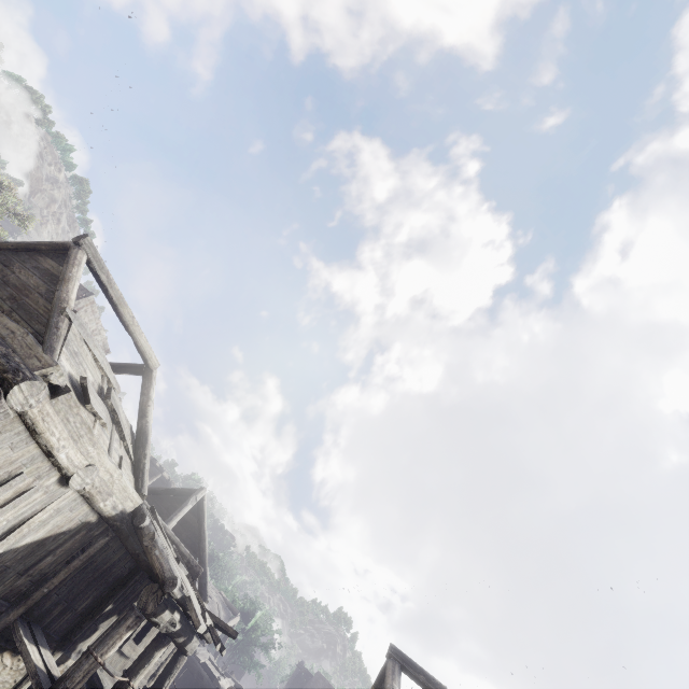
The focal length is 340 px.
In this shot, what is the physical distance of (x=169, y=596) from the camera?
319 inches

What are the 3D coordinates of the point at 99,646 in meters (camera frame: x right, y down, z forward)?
(-5.02, 6.18, 7.05)

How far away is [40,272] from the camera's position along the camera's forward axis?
29.3ft

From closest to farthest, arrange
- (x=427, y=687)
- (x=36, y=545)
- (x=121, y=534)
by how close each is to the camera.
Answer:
1. (x=36, y=545)
2. (x=121, y=534)
3. (x=427, y=687)

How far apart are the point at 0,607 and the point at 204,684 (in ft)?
66.7

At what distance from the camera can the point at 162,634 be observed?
29.6 feet

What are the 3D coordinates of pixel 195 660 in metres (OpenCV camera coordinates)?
(-9.32, 19.75, 21.53)

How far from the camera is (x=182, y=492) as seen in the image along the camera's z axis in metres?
18.6

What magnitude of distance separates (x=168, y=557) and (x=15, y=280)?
312 inches

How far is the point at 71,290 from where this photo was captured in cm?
837

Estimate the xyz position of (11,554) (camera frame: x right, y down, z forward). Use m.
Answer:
(-6.68, 4.22, 6.91)

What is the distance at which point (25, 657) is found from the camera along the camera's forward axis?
6973 mm

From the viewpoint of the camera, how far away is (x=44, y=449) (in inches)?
261

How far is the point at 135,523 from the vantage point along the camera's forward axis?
347 inches

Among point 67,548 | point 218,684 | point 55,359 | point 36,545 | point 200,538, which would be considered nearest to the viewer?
point 55,359

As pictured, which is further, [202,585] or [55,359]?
[202,585]

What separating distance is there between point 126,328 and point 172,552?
7.12 metres

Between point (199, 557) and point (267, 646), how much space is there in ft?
95.7

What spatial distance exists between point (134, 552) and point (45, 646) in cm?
232

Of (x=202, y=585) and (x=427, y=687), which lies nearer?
(x=427, y=687)

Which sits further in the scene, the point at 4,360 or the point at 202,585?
the point at 202,585

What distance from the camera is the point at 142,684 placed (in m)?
13.1

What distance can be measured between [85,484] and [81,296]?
2159 centimetres
